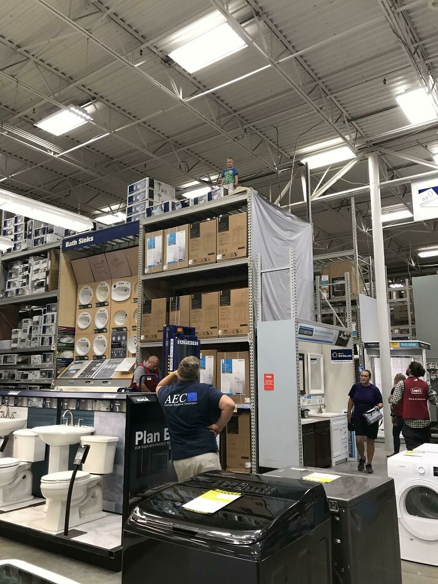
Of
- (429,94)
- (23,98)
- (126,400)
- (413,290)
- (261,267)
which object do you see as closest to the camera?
(126,400)

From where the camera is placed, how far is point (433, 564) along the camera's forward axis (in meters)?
3.49

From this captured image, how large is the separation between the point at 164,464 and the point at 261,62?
6427 millimetres

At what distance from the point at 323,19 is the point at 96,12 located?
319 centimetres

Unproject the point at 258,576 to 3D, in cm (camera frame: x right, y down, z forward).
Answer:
(10, 72, 119)

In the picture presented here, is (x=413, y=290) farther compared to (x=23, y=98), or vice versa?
(x=413, y=290)

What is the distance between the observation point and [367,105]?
8641 millimetres

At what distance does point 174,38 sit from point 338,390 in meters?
6.56

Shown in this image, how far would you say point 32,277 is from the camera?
29.9 ft

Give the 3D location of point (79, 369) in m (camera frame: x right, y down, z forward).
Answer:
(-2.29, 1.27, 7.71)

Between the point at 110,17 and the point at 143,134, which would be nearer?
the point at 110,17

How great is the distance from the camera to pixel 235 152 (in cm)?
1041

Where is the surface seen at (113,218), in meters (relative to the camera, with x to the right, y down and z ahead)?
(-3.07, -2.15, 13.65)

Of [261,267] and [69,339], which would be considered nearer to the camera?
[261,267]

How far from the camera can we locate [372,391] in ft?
22.7

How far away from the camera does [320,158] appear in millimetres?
9203

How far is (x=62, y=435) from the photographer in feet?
13.5

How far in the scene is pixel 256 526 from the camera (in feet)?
4.26

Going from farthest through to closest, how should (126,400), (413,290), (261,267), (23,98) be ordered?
1. (413,290)
2. (23,98)
3. (261,267)
4. (126,400)

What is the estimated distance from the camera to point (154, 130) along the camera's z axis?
376 inches

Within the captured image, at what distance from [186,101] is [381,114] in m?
3.75

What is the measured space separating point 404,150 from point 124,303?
23.2 ft

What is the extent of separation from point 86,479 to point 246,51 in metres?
6.49
